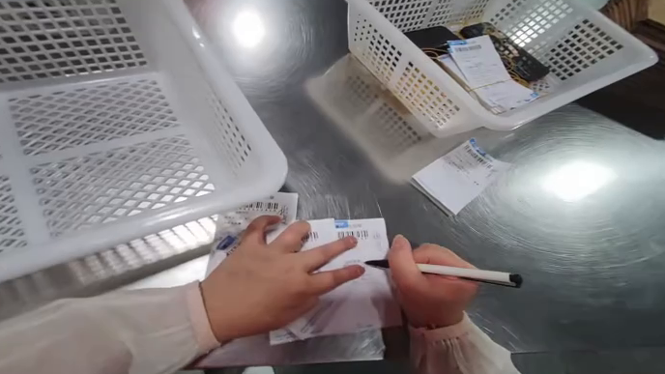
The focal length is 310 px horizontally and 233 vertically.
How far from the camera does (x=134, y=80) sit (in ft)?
1.123

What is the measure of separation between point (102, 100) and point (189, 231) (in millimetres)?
218

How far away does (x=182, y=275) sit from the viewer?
11.43 inches

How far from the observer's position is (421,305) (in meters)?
0.265

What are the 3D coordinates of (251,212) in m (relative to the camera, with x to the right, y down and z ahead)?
(-0.083, 0.034, 0.317)

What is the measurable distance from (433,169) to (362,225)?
0.136 meters

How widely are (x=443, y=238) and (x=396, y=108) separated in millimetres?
564

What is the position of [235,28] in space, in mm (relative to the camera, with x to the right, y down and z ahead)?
(-1063, -2305, 3162)

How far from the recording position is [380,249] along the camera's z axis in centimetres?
33.1

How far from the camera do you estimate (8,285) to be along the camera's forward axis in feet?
0.846

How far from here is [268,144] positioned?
22.7 centimetres

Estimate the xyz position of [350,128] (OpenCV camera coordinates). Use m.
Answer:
(0.031, -0.134, 0.520)

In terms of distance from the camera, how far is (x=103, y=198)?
293mm

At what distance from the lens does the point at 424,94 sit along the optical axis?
35.8 centimetres

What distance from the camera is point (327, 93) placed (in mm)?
515
